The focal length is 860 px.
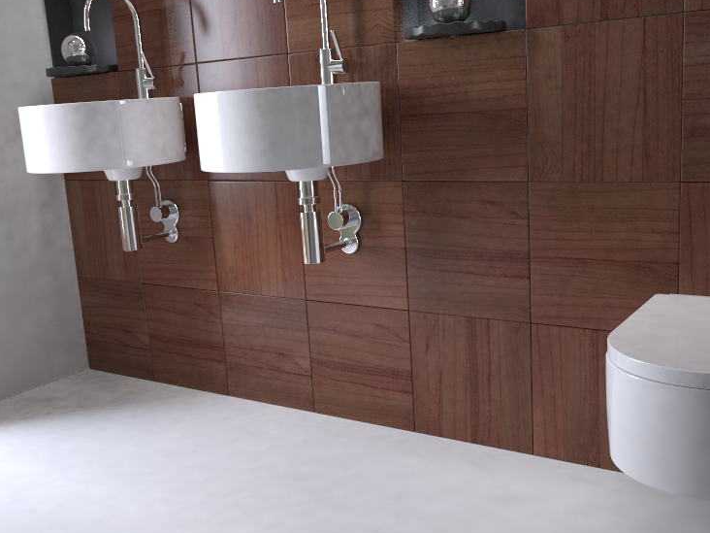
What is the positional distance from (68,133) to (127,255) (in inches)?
24.9

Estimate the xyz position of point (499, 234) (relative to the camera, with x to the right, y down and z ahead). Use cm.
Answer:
(32, -7, 193)

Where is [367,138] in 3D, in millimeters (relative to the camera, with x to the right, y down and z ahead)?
(26, -271, 1830)

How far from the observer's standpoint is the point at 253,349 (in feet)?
7.97

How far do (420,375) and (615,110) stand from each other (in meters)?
0.79

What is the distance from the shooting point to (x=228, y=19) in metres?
2.24

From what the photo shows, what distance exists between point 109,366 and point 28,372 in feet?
0.83

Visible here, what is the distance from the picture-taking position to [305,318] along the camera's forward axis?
2.30 m

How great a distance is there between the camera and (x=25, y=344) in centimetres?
266

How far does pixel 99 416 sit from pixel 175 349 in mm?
311

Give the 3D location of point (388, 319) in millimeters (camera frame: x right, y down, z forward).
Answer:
(83, 133, 2148)

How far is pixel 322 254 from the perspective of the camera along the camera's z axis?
2.03 meters

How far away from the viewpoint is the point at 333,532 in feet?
5.56

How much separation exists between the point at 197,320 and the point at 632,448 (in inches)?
59.7

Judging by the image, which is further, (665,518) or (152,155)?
(152,155)

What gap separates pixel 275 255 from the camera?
231 centimetres

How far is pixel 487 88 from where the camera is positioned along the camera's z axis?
6.17 feet

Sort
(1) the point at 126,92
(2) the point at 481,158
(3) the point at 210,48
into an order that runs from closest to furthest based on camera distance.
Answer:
(2) the point at 481,158
(3) the point at 210,48
(1) the point at 126,92

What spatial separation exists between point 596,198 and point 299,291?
84 centimetres

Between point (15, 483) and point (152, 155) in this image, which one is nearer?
point (15, 483)

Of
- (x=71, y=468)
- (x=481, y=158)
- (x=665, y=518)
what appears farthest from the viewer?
(x=71, y=468)

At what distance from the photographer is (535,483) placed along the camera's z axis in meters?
1.85

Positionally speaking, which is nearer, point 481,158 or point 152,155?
point 481,158
